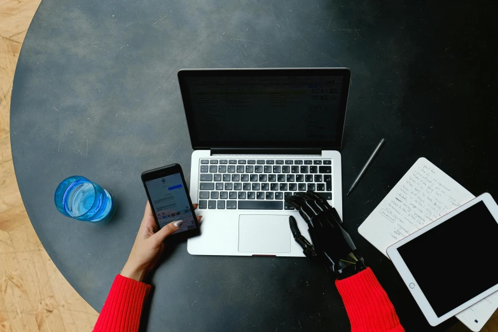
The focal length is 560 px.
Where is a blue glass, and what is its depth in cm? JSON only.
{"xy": [83, 200], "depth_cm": 110.2}
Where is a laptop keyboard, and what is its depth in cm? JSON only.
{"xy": [259, 182], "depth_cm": 108.9}
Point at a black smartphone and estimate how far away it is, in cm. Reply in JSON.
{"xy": [170, 200], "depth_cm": 105.5}
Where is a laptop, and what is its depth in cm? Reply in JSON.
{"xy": [261, 152], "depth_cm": 110.5}
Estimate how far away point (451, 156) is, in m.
1.097
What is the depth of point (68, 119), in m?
1.151
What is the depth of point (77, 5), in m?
1.206
